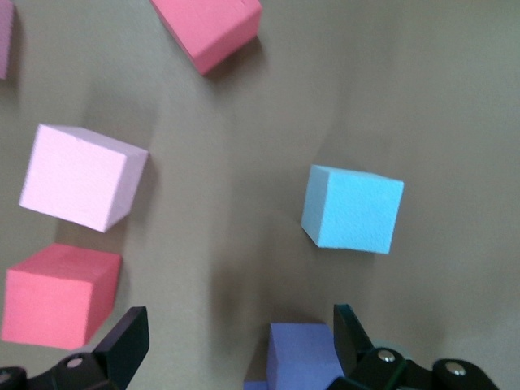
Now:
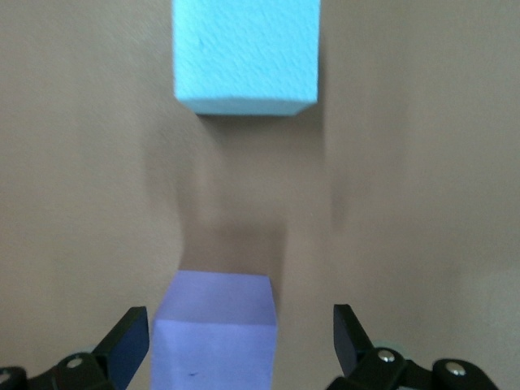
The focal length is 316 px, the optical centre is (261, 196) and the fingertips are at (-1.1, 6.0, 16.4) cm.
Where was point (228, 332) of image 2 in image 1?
[322, 369]
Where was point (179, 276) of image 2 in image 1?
[274, 327]
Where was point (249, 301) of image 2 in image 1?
[323, 345]
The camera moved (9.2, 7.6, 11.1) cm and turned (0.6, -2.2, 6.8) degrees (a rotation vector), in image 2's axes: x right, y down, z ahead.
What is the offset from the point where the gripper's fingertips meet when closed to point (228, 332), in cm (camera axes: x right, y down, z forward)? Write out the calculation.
Same point in image 1: (322, 369)
Lens distortion: small
Without the rotation = (322, 369) rotated by (-0.6, 2.2, -6.8) degrees = (356, 366)
Disparity in x = 356 - 228 = 128 px
Pixels from centre = 356 - 261 = 95 px
Depth = (focal length · move right - pixels from centre · move ahead) / disparity = (316 · 9.2 - 95 · 11.1) / 128 = (2907.2 - 1054.5) / 128 = 1852.7 / 128 = 14.5 cm
Right of the camera = (x - centre x) · depth / focal length = (228 - 261) · 14.5 / 316 = -1.5 cm
Down from the camera = (y - centre y) · depth / focal length = (332 - 196) · 14.5 / 316 = 6.2 cm
From the fingertips = (right, down, depth) - fingertips = (-1.5, 6.2, 14.5) - (-1.1, 6.0, 16.4) = (-0.4, 0.2, -1.9) cm
Is that point where the fingertips would close? yes
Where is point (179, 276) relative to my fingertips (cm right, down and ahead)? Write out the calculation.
Same point in image 1: (274, 327)
Lens distortion: small
Without the rotation = (274, 327) rotated by (-0.6, 2.2, -6.8) degrees = (302, 328)
Disparity in x = 302 - 179 = 123 px
Pixels from centre = 302 - 261 = 41 px
Depth = (focal length · move right - pixels from centre · move ahead) / disparity = (316 · 9.2 - 41 · 11.1) / 123 = (2907.2 - 455.1) / 123 = 2452.1 / 123 = 19.9 cm
Right of the camera = (x - centre x) · depth / focal length = (179 - 261) · 19.9 / 316 = -5.2 cm
Down from the camera = (y - centre y) · depth / focal length = (276 - 196) · 19.9 / 316 = 5.0 cm
From the fingertips = (right, down, depth) - fingertips = (-5.2, 5.0, 19.9) - (-1.1, 6.0, 16.4) = (-4.1, -1.0, 3.5) cm
Is that point where the fingertips would close? no
